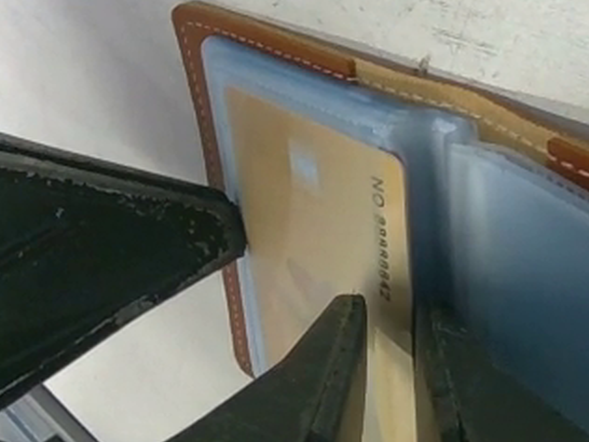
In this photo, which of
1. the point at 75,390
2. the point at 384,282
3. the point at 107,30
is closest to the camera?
the point at 384,282

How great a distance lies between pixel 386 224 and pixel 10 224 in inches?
3.03

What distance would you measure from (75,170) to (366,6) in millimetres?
72

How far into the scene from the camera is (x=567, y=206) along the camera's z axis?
0.115m

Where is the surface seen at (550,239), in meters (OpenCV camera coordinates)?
(0.039, 0.003, 0.120)

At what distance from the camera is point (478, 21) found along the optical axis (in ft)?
0.391

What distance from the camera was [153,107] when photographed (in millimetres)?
219

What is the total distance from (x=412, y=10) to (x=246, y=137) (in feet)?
0.177

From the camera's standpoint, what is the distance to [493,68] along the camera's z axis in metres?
0.121

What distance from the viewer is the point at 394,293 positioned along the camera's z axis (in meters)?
0.150

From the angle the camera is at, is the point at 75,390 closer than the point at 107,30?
No

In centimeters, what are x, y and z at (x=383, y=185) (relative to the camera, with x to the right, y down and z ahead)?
(1.6, -0.6, 14.0)

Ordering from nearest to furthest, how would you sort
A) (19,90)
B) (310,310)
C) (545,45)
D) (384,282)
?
(545,45) → (384,282) → (310,310) → (19,90)

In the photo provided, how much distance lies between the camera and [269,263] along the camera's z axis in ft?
0.610

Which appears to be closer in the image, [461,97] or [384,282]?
[461,97]

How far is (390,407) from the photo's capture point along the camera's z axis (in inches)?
6.73

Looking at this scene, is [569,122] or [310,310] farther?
[310,310]

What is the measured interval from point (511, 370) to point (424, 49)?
57mm

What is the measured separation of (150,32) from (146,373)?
0.174 metres

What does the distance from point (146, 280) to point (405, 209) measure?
67 millimetres

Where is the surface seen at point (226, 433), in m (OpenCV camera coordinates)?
(-0.007, 0.022, 0.085)

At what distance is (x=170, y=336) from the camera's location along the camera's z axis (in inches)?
11.61

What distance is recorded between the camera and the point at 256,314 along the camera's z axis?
205 millimetres
